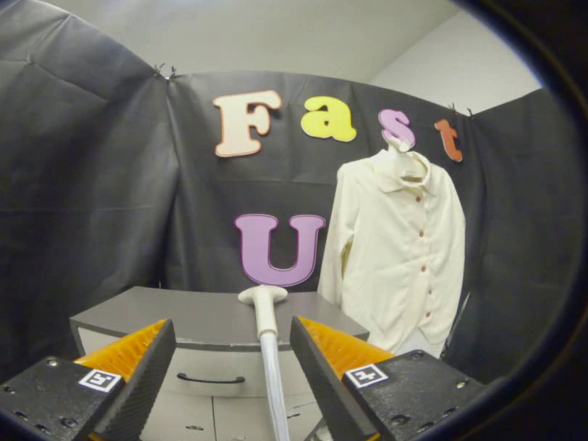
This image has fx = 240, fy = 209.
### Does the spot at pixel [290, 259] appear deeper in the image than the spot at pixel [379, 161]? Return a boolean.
True

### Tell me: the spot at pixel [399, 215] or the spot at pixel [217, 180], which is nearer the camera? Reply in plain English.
Should be the spot at pixel [399, 215].

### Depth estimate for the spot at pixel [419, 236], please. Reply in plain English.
I'd say 22.0 inches.

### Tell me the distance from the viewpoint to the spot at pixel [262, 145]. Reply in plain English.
It's about 32.8 inches away.

